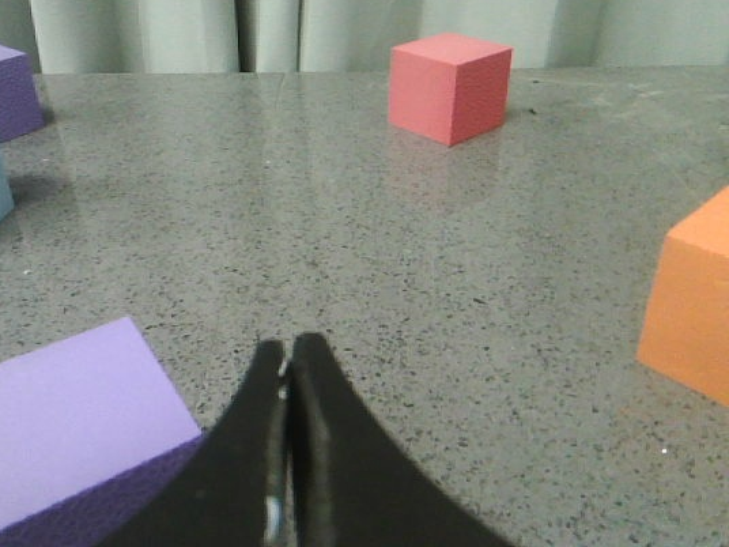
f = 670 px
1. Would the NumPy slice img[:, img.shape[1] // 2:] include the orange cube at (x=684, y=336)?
Yes
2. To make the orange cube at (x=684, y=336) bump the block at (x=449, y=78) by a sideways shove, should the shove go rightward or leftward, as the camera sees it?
Leftward
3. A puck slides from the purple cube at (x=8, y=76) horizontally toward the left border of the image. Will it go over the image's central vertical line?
No
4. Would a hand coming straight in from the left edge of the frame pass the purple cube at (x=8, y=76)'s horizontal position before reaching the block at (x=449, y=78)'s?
Yes
